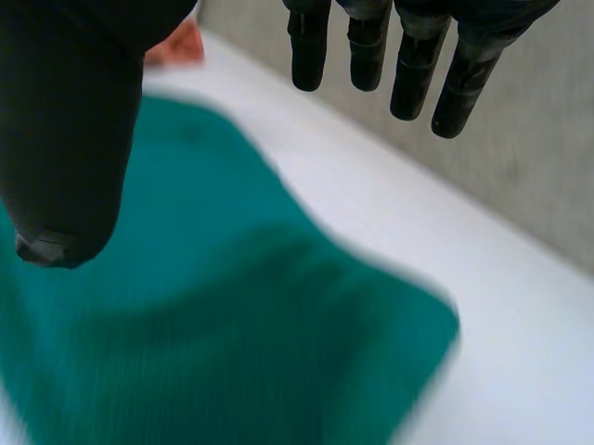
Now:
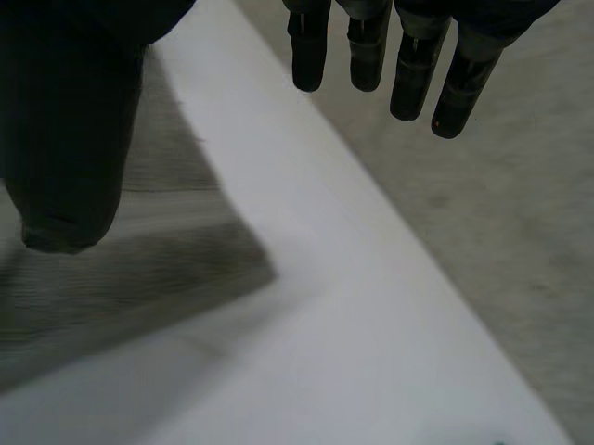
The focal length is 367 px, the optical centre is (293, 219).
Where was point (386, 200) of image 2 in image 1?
[454, 188]
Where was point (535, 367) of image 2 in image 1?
out of view
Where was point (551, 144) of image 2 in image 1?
out of view
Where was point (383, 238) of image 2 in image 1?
[471, 226]
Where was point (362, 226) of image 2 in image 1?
[445, 219]
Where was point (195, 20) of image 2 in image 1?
[213, 71]
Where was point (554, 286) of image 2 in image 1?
out of view
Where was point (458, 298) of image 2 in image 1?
[576, 270]
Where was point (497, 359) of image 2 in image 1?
out of view
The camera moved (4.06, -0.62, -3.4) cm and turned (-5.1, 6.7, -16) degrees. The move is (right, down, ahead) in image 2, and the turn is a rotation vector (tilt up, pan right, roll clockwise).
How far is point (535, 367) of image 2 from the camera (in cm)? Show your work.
Same point in image 1: out of view, so can't triangulate
Estimated depth ≈ 58.4 cm
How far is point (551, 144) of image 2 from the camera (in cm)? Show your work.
Same point in image 1: out of view, so can't triangulate
Estimated depth ≈ 53.7 cm
